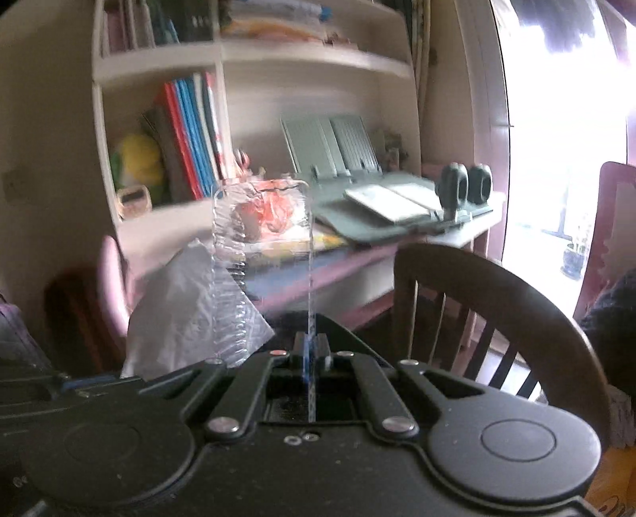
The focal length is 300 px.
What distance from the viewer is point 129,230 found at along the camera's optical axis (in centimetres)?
54.6

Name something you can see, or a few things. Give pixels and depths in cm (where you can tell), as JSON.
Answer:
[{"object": "yellow toy", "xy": [137, 163], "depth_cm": 55.5}, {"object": "tissue", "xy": [187, 314]}, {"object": "bright window", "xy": [565, 119]}, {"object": "clear ribbed plastic container", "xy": [258, 255]}, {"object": "grey folder", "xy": [331, 149], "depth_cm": 86.6}]

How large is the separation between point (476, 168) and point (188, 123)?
60.0 cm

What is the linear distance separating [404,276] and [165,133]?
0.578m

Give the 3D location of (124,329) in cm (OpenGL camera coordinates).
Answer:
(-25.1, -7.9, -33.0)

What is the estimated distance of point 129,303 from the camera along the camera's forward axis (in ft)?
1.189

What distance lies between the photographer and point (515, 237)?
1083 millimetres

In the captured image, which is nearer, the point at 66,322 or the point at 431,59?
the point at 66,322

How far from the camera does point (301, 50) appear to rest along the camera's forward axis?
2.178 feet

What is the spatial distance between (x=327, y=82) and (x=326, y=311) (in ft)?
2.926

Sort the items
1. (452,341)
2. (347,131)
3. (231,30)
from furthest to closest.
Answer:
(347,131) → (231,30) → (452,341)

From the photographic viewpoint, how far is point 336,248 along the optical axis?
488 millimetres

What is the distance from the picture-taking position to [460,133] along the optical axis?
974mm

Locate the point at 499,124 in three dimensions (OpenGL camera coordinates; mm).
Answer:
(731, 574, -890)

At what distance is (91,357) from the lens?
2.015 ft

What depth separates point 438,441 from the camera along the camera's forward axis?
0.159 ft

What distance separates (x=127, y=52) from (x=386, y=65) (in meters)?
0.847
